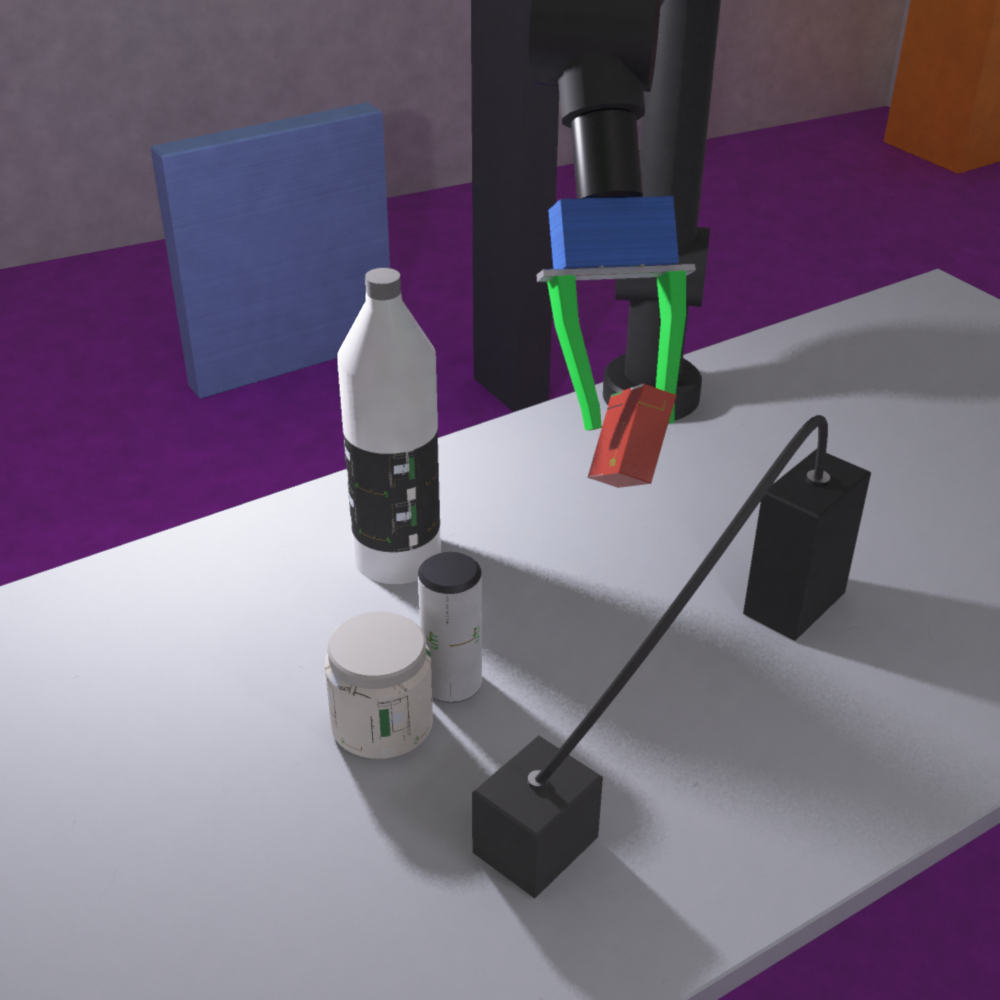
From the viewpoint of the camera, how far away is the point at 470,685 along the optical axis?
112.1 centimetres

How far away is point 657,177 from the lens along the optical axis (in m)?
1.32

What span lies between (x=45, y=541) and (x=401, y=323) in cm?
151.4

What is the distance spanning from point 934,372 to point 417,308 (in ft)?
5.76

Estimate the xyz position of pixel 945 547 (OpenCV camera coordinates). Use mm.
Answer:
(454, 48, 1311)

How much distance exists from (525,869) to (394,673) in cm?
18.4

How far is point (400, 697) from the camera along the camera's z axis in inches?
40.74

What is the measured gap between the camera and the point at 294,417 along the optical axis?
9.035ft

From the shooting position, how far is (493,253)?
262.3 cm

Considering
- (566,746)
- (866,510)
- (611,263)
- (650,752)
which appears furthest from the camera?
(866,510)

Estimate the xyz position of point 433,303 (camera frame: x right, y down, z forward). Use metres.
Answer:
(-0.164, -0.485, 3.173)

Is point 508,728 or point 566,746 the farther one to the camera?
point 508,728

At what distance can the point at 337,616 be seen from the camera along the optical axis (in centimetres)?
122.1

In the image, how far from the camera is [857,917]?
1755 mm

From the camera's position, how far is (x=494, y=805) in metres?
0.94

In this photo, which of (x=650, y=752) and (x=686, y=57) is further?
(x=686, y=57)

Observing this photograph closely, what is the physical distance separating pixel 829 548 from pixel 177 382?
200.8cm
